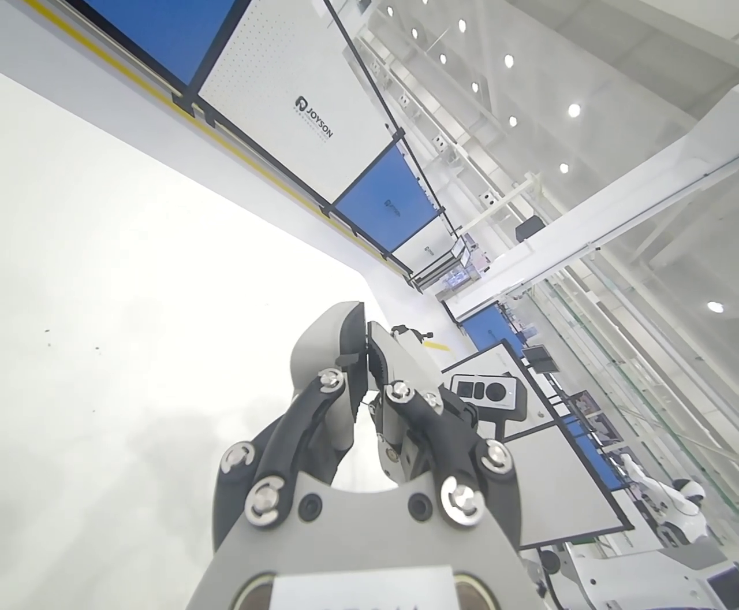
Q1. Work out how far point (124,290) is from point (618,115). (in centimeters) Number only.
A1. 476.4

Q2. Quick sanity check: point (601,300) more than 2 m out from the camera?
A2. yes

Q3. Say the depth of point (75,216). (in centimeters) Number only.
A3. 23.9

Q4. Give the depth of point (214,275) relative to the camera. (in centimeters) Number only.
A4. 33.7

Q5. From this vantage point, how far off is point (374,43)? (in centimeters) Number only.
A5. 467.8

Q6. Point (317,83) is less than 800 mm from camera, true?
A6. no

